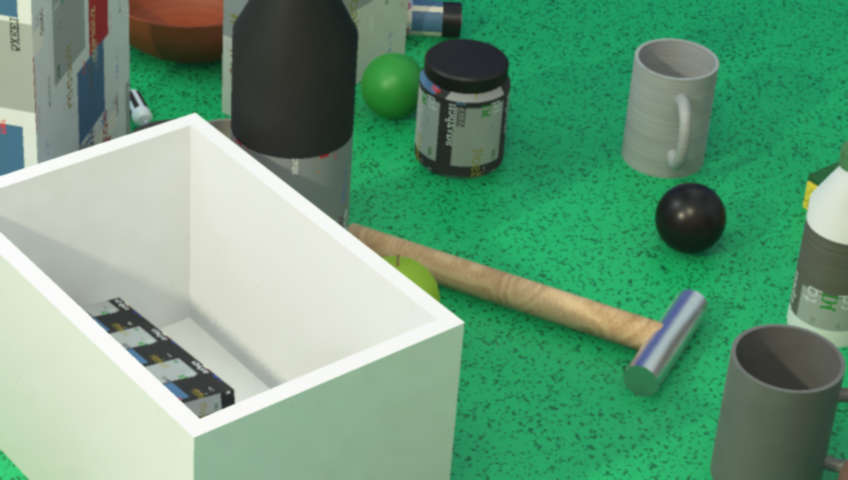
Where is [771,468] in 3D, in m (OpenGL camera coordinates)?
(0.233, -0.153, -1.453)

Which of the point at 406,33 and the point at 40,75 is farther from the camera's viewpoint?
the point at 406,33

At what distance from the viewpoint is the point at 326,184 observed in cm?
153.8

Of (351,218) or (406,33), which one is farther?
(406,33)

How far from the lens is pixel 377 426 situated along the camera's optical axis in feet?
4.386

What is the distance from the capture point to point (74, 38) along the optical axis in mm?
1595

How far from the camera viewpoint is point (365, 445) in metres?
1.338

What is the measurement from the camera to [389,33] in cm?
193.3

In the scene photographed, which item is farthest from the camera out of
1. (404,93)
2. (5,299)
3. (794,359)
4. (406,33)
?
(406,33)

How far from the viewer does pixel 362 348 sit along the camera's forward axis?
1426 mm

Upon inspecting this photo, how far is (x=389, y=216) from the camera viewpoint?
68.73 inches

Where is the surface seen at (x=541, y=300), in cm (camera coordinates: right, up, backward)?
(8.8, -4.5, -162.6)

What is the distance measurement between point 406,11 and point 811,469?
66.2 cm

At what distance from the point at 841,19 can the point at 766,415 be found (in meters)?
0.751

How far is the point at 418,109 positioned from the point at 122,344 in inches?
17.40

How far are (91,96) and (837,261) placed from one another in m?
0.577

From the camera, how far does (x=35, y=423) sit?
55.59 inches

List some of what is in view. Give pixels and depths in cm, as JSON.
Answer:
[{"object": "hammer", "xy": [562, 307], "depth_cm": 162.0}, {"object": "ball", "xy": [391, 85], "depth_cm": 183.6}]
